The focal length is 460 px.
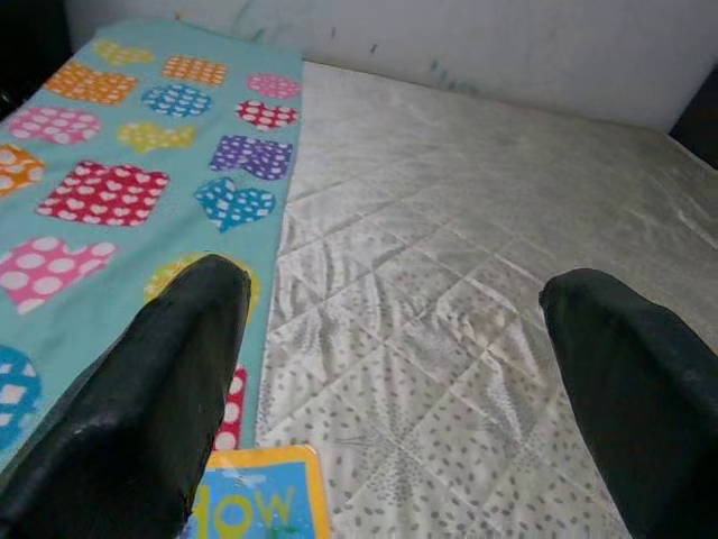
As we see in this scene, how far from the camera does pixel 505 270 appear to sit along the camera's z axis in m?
0.717

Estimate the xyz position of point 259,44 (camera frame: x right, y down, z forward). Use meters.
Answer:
(-0.276, -0.599, 1.217)

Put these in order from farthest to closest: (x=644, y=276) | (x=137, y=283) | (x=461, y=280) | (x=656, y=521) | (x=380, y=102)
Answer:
1. (x=380, y=102)
2. (x=644, y=276)
3. (x=461, y=280)
4. (x=137, y=283)
5. (x=656, y=521)

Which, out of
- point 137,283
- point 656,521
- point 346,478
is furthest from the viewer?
point 137,283

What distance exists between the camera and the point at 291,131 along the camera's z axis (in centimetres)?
90.1

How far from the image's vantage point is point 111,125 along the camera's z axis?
2.485 feet

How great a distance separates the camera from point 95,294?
497 mm

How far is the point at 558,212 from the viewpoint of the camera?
902 mm

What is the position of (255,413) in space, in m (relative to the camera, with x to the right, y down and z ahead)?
(-0.104, 0.143, 0.439)

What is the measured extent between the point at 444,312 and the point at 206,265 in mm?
547

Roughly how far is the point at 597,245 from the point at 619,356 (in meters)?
0.866

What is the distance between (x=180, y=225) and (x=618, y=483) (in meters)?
0.620

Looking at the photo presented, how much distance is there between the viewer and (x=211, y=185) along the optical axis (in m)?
0.698

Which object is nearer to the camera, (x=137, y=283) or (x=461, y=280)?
(x=137, y=283)

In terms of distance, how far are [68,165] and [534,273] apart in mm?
723

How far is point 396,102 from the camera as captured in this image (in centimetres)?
115.9

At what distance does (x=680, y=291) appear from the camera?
788mm

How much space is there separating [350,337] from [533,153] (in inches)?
31.73

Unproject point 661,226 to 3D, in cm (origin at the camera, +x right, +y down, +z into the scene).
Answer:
(64.3, -8.6, 97.2)

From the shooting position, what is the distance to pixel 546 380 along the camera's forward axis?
0.560 metres

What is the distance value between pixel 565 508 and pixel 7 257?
25.52 inches

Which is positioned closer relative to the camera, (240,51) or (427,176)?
(427,176)

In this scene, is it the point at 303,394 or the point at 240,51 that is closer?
the point at 303,394
